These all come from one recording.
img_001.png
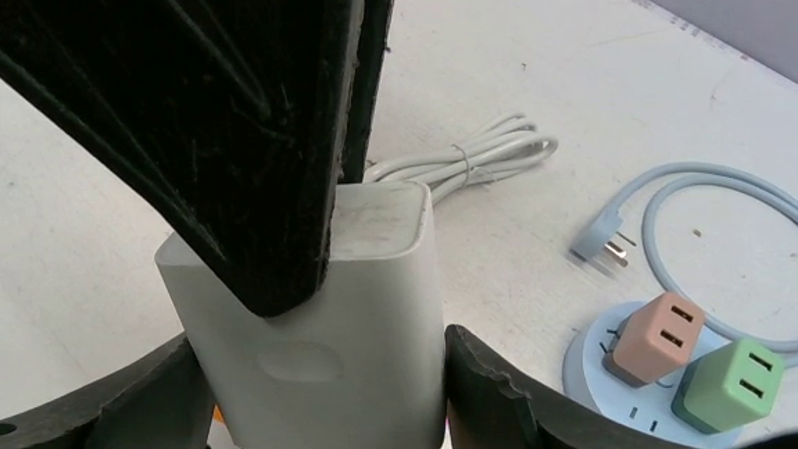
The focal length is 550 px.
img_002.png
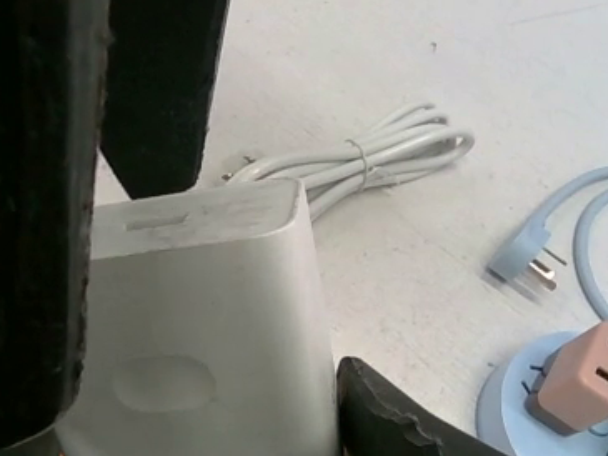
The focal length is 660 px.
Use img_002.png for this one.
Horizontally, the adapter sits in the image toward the left.
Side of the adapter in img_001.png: right.
